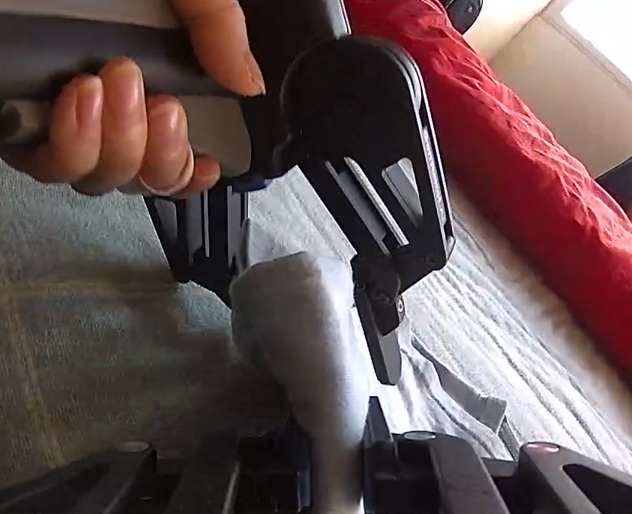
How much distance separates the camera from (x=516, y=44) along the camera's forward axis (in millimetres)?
2586

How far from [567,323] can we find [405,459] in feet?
2.325

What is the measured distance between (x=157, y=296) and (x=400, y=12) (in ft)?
3.156

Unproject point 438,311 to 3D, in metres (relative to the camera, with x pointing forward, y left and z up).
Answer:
(0.447, -0.099, -0.044)

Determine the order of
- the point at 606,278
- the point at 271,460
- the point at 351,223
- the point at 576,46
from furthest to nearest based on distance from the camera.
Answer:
1. the point at 576,46
2. the point at 606,278
3. the point at 351,223
4. the point at 271,460

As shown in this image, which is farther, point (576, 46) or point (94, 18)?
point (576, 46)

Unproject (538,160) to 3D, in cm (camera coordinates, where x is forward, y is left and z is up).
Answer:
(85.4, -36.2, 16.1)

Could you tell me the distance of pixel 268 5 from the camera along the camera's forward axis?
7.29 inches

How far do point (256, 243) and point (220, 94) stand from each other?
15.9cm

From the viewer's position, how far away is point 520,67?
257.9 cm

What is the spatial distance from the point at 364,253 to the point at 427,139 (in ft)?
0.183

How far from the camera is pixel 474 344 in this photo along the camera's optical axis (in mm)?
451

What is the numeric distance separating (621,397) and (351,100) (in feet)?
2.122

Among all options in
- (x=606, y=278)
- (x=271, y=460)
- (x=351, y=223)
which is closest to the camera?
(x=271, y=460)

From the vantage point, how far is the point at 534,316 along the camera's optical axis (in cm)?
63.9

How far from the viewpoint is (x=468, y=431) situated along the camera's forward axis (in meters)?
0.337

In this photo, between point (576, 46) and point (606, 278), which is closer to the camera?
point (606, 278)

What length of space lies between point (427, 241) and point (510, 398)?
254mm

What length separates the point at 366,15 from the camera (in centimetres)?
102.0

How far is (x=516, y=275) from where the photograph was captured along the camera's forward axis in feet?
2.360

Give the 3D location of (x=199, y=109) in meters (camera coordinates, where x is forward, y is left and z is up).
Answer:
(0.178, 0.039, 0.049)

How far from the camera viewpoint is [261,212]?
368 mm

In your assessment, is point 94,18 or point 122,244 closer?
point 94,18
